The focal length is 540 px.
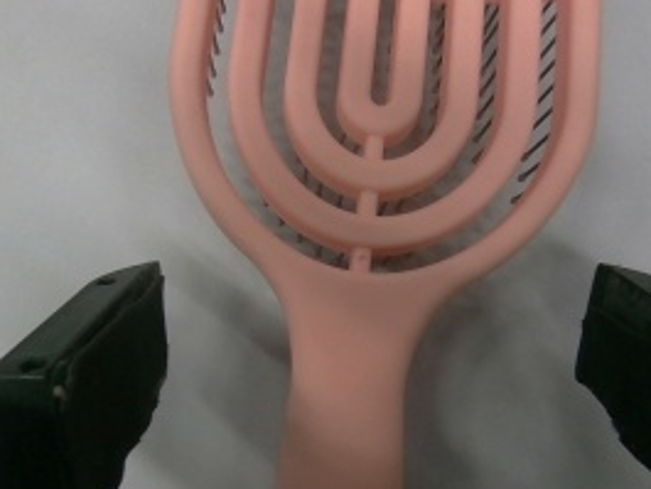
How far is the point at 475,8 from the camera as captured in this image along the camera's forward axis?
0.089 m

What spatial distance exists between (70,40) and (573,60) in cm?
11.3

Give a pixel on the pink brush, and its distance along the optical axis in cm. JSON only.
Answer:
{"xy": [377, 156], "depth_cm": 9.4}

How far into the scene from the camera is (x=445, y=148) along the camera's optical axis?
9.4cm

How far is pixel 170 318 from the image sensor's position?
0.380 feet

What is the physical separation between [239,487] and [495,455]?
53 mm

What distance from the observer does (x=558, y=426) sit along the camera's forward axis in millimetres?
111

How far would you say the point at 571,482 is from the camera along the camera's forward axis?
0.357 ft

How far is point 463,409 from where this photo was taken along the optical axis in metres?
0.112

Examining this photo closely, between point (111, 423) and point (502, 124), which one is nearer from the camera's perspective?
point (111, 423)

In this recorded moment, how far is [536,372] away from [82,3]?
0.138 m

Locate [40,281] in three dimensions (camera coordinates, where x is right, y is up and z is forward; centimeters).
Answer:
(-6.3, -0.8, 11.7)

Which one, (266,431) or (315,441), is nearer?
(315,441)

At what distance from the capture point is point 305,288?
0.092 m

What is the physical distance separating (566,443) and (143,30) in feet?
0.443

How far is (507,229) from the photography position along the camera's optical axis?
0.092 meters

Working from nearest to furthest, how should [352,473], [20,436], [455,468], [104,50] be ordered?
[20,436]
[352,473]
[455,468]
[104,50]

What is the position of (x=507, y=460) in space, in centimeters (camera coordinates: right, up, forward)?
(3.8, -4.5, 11.0)
